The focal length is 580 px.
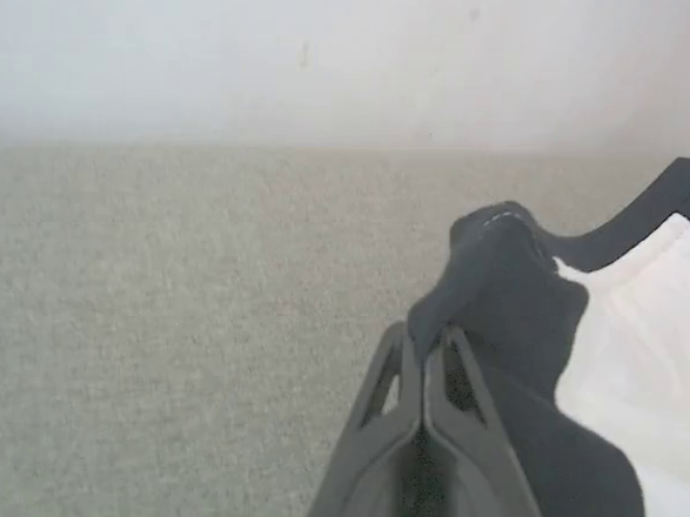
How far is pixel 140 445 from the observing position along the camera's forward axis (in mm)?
190

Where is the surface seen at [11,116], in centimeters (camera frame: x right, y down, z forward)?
(-22.3, -9.6, 42.6)

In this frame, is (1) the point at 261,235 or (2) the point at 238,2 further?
(2) the point at 238,2

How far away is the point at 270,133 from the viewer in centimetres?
47.8

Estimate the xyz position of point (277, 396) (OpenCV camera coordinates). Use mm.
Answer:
(-23, 49, 210)

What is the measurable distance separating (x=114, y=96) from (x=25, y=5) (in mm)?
76

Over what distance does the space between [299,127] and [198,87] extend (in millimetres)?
82

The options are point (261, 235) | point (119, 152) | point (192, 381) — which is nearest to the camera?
point (192, 381)

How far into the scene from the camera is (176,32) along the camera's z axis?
1.322 feet

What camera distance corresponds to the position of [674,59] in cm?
50.4

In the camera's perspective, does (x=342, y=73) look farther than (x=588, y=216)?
Yes

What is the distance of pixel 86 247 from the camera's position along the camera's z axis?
0.252m

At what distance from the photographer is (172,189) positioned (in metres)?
0.293

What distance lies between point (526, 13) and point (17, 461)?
430 millimetres

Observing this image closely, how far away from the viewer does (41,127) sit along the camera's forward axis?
1.433 feet

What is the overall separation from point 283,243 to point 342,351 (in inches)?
2.62

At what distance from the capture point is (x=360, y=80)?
17.99 inches
